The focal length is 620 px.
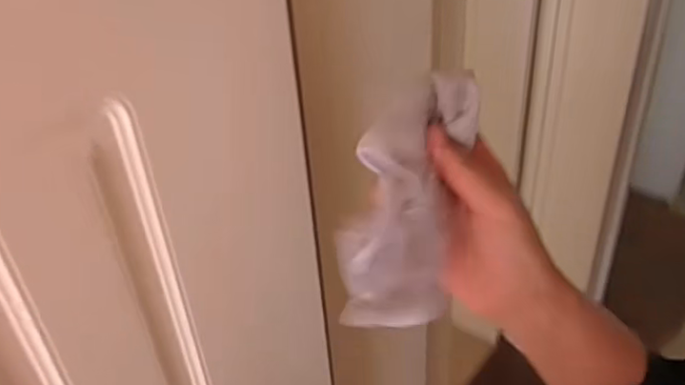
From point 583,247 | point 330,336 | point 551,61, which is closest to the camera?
point 330,336

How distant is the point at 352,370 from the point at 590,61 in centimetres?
105.1

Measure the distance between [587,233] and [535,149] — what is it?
0.863 feet

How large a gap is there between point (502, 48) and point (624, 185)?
52.3 cm

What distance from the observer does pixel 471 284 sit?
38.1cm

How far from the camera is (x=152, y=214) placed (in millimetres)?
339

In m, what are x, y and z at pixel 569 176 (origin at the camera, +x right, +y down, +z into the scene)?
(0.585, -0.040, 1.601)

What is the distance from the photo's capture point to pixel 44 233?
12.54 inches

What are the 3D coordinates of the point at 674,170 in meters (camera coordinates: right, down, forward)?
(1.279, -0.086, 2.393)

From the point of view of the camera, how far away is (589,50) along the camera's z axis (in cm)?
141.4

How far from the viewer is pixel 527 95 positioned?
1.541 m

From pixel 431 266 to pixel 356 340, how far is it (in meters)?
0.354

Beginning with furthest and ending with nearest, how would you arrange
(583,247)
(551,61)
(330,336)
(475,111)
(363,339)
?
(583,247) > (551,61) > (363,339) > (330,336) > (475,111)

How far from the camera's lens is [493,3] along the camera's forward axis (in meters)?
1.460

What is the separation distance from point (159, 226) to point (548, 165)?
1.434m

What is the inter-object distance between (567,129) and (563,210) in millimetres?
235

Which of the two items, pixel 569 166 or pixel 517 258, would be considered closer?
pixel 517 258

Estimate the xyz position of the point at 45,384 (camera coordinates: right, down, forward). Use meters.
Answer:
(-0.151, 0.097, 0.315)

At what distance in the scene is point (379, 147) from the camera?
0.329m

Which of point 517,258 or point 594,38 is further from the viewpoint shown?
point 594,38

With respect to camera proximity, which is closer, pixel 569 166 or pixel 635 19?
pixel 635 19

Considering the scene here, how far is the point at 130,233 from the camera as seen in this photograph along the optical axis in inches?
13.09

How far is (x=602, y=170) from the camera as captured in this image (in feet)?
5.036
